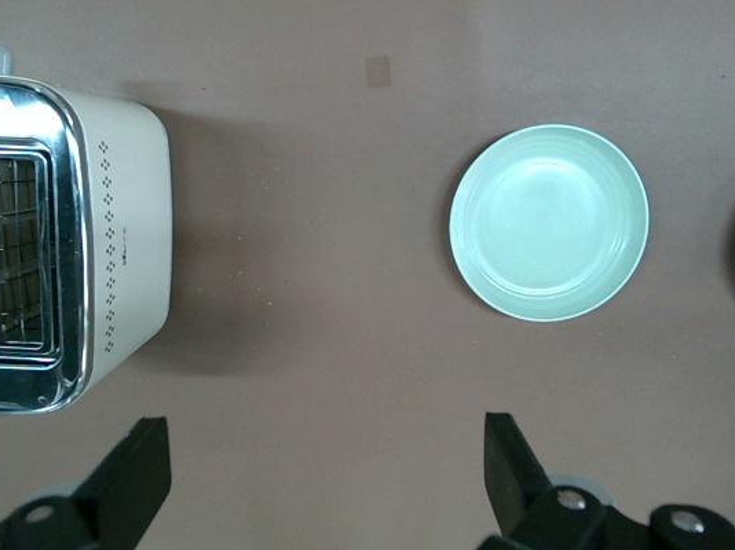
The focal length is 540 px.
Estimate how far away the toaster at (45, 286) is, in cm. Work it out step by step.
Actual span ≈ 23.8 cm
Opposite edges: (45, 84), (45, 411)
Span in pixels = 411 − 84 = 327 px
Depth = focal length × actual span / span in pixels = 540 × 23.8 / 327 = 39.3 cm
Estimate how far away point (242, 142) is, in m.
0.546
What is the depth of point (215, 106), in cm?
54.1
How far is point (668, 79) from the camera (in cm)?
53.2
